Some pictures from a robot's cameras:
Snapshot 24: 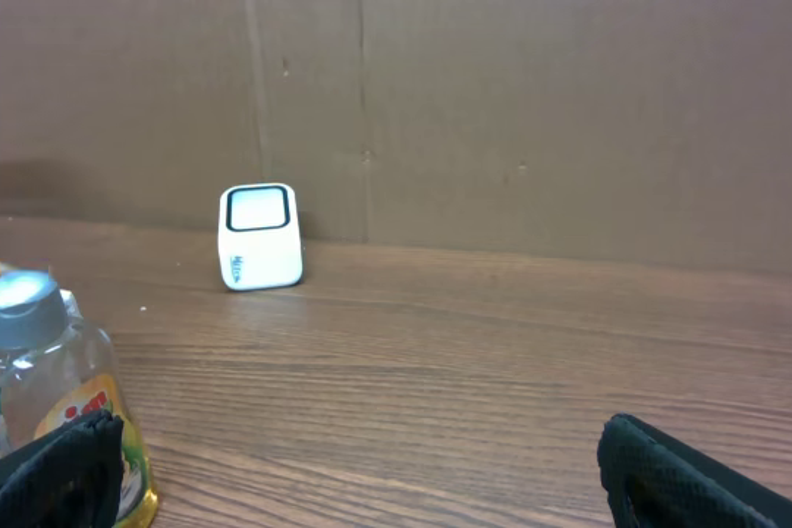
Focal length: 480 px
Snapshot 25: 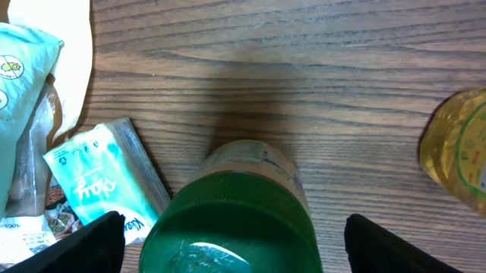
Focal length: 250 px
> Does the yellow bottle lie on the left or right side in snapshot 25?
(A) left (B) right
(B)
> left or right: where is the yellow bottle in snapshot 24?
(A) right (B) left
(B)
